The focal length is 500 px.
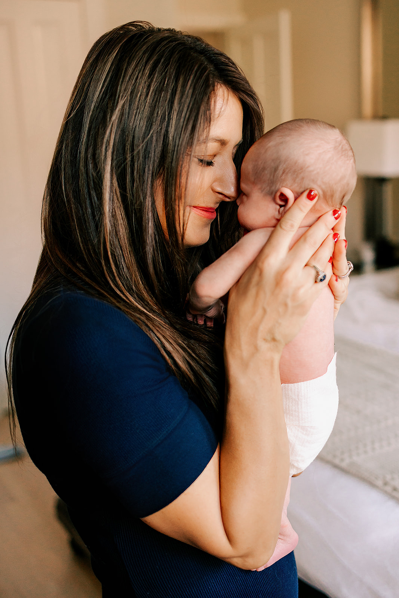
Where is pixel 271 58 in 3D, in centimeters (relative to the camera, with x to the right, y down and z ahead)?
(55, -184, 383)

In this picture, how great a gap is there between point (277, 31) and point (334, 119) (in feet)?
2.57

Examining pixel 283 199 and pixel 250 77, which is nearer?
pixel 283 199

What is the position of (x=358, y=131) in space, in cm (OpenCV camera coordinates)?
(111, -118, 351)

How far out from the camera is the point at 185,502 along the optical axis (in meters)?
0.64

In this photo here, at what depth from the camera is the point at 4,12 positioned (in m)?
2.88

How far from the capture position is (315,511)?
133 centimetres

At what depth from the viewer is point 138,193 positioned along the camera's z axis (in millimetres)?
786

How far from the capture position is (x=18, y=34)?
2936 millimetres

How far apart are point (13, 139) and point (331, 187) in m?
2.59

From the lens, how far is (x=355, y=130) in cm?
353

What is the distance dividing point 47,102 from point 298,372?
279cm

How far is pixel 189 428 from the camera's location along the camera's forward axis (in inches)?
25.8

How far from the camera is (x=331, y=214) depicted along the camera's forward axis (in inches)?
34.5

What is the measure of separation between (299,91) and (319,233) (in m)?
3.79

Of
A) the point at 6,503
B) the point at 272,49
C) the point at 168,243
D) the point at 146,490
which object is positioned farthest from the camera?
the point at 272,49

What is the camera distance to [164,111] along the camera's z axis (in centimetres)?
77

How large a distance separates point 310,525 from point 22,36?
3005 millimetres

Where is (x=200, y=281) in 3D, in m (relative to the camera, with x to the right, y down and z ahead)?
(0.00, -0.03, 0.88)

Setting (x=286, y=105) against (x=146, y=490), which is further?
(x=286, y=105)

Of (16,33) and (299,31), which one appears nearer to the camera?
(16,33)

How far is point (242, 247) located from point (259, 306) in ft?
0.55

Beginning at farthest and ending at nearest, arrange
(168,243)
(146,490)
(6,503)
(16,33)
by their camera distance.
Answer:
(16,33)
(6,503)
(168,243)
(146,490)
